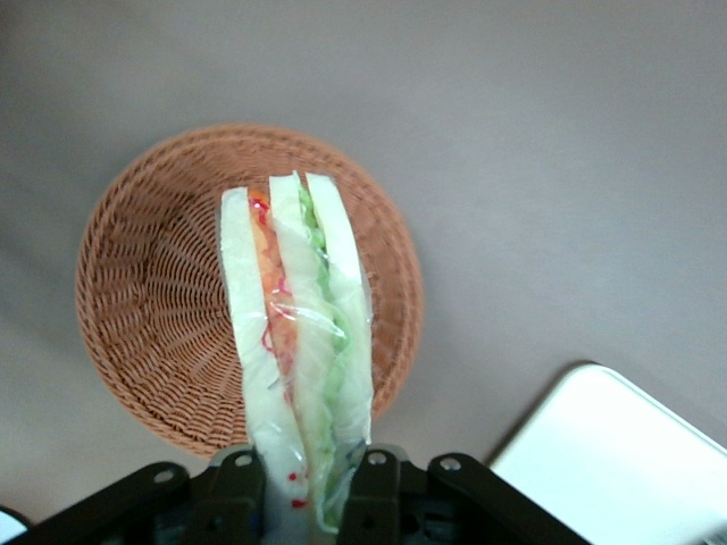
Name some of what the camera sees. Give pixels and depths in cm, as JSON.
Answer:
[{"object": "triangular wedge sandwich", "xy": [298, 352], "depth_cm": 13.8}, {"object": "round reddish-brown wicker basket", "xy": [148, 341], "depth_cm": 41.4}]

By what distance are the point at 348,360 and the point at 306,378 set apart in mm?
15

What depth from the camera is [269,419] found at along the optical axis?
0.424 ft

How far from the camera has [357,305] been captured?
151mm

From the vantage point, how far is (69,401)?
446mm

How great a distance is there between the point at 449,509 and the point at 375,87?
0.359 meters

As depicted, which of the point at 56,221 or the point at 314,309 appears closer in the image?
the point at 314,309

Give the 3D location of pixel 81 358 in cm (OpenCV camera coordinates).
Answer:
(-28.5, 8.0, 43.7)

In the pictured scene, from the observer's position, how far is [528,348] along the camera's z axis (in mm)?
424

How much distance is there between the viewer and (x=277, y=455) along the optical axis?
0.124 metres

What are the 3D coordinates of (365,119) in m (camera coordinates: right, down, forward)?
(-0.001, -0.141, 0.390)

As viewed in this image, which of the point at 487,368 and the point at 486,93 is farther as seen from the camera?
the point at 487,368

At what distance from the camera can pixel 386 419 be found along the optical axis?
0.441 m

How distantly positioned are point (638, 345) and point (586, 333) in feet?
0.173

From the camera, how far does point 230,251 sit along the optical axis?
5.99 inches

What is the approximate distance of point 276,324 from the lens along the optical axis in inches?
5.55

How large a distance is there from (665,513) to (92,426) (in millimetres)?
595

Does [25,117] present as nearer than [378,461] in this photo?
No
